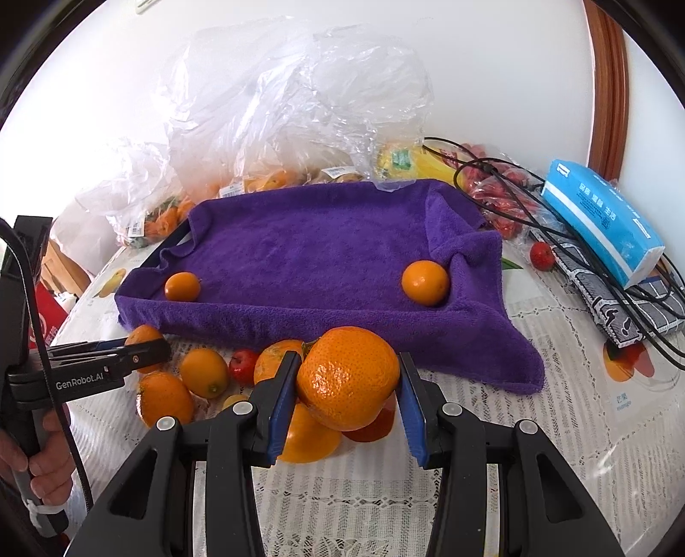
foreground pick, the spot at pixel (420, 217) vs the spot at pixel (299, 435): spot at pixel (299, 435)
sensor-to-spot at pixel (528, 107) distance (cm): 28.3
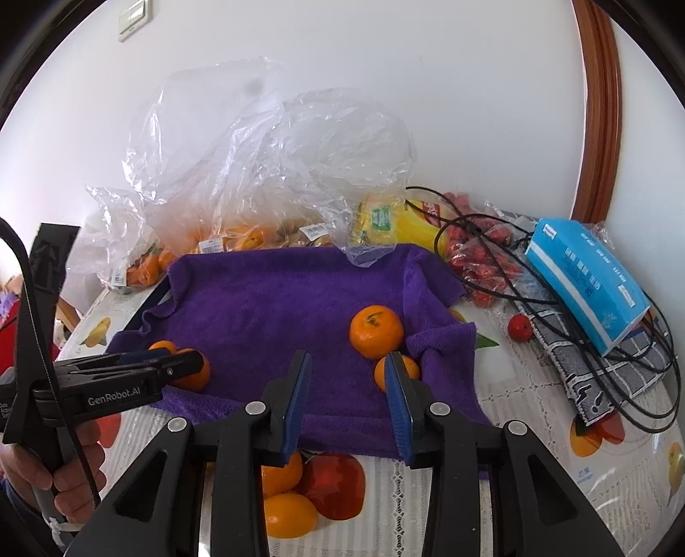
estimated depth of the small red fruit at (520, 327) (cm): 20.8
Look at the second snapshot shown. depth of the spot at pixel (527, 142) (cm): 31.2
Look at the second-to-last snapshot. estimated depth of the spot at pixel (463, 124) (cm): 33.7
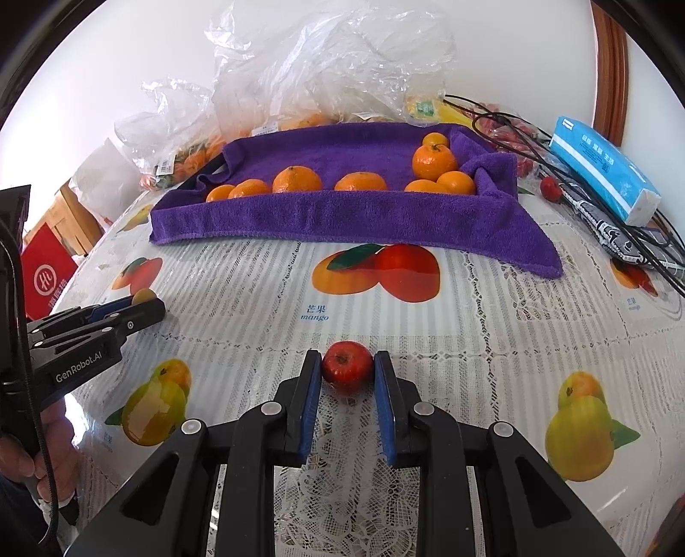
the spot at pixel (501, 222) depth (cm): 15.1
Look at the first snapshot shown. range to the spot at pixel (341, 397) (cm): 8.8
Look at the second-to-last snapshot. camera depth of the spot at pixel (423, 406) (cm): 7.9
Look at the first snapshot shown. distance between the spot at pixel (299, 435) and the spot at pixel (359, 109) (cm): 29.9
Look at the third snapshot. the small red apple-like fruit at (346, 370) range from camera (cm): 10.3
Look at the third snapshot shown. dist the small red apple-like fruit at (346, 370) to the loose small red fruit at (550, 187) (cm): 27.9
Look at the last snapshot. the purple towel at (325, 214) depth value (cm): 18.1
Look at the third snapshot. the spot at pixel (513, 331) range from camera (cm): 12.8
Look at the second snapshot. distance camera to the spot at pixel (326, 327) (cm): 25.2
